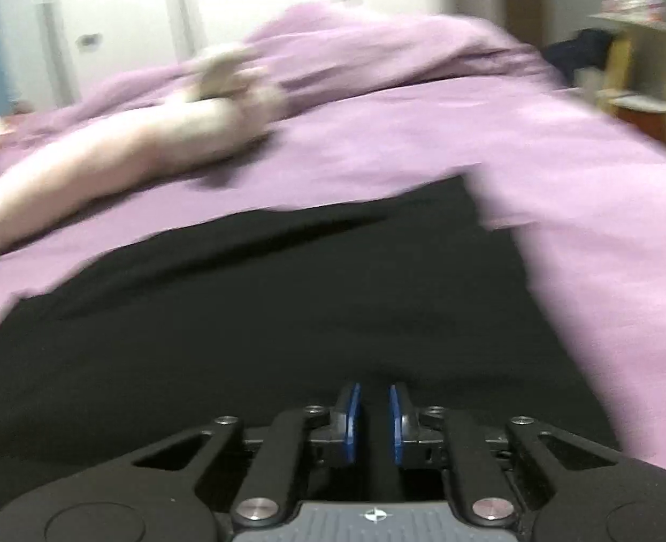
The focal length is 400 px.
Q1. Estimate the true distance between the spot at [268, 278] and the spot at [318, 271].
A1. Approximately 1.3 in.

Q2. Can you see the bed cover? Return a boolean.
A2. True

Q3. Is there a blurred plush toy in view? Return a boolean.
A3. True

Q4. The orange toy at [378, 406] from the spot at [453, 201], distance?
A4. I don't see the orange toy anywhere in the frame.

